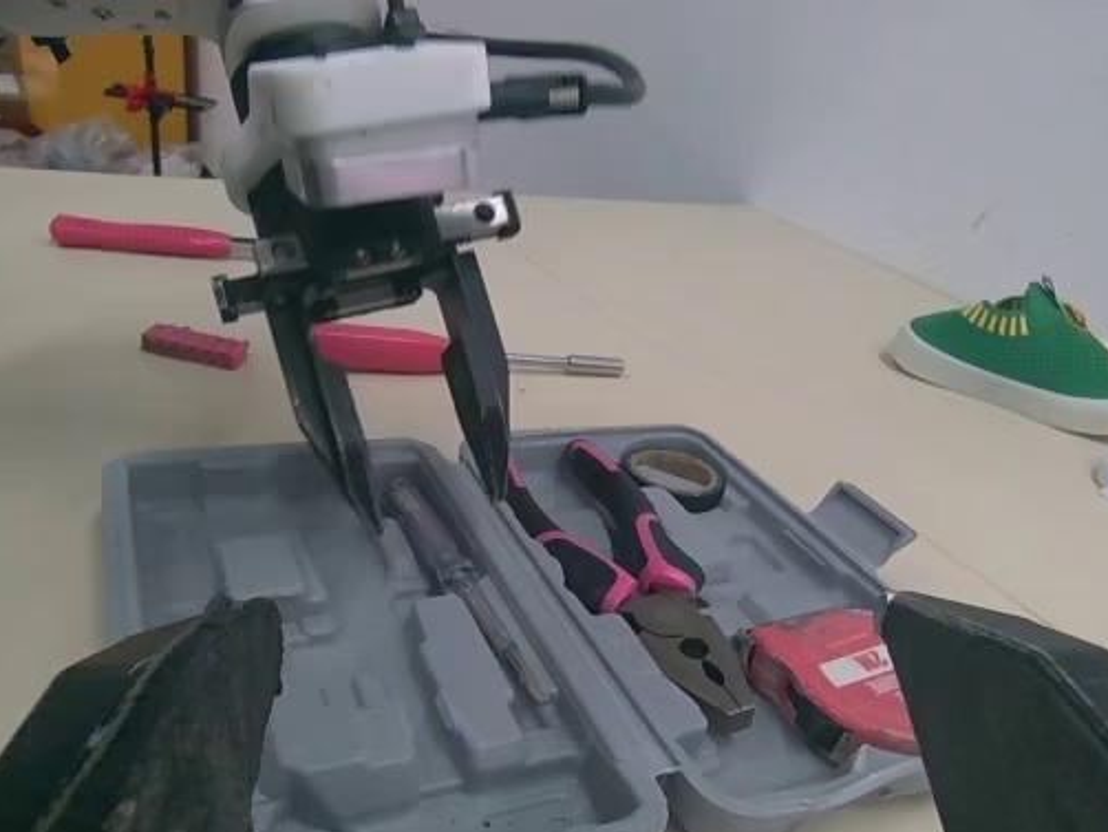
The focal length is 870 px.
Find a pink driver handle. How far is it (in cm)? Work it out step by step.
Position in the image: (87, 232)
Endpoints: (51, 229), (231, 248)
Apparent span = √((231 − 51)² + (248 − 229)²) = 181 px
Physical span ≈ 10.3 cm
Depth = focal length × physical span / apparent span = 870 × 10.3 / 181 = 49.5 cm
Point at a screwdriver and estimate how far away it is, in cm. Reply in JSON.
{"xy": [449, 568], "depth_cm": 28.1}
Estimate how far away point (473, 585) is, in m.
0.274
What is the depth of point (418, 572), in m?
0.281
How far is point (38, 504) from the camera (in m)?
0.296
